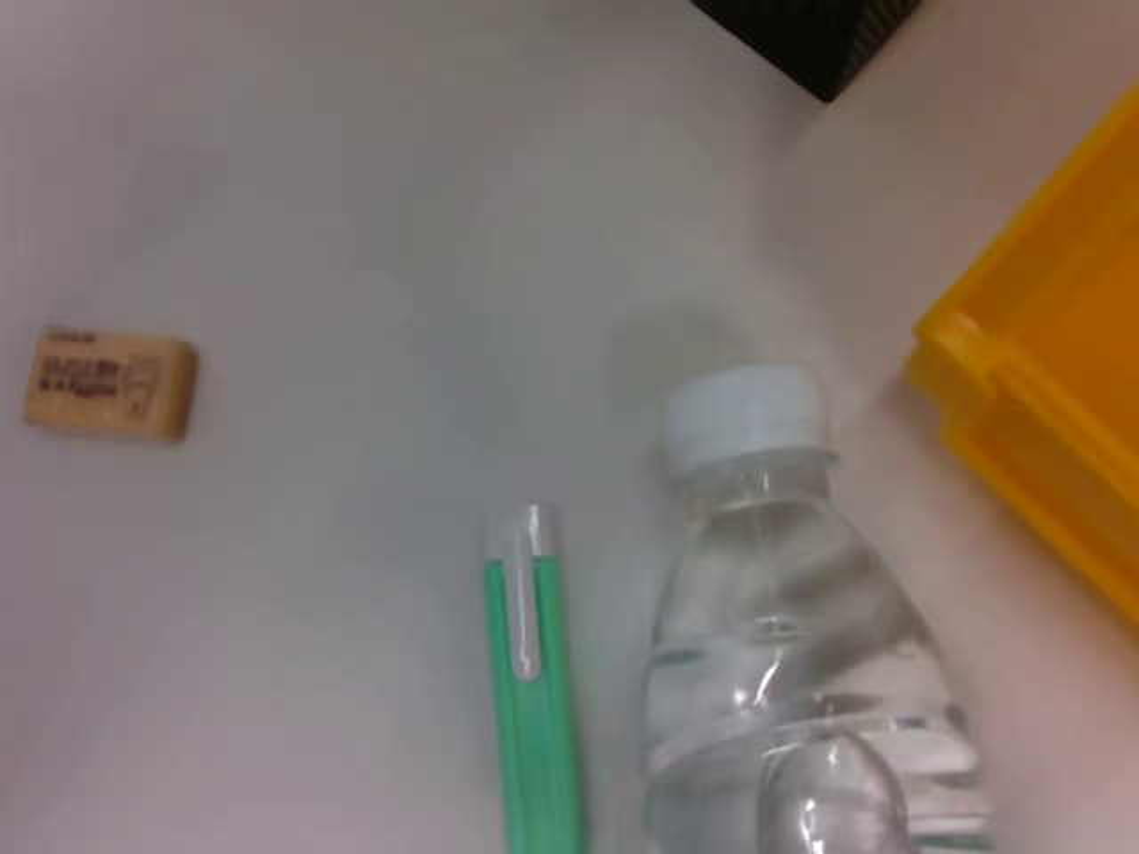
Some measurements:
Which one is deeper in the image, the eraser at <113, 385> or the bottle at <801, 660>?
eraser
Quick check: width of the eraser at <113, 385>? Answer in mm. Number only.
23
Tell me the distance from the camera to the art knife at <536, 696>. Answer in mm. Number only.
218
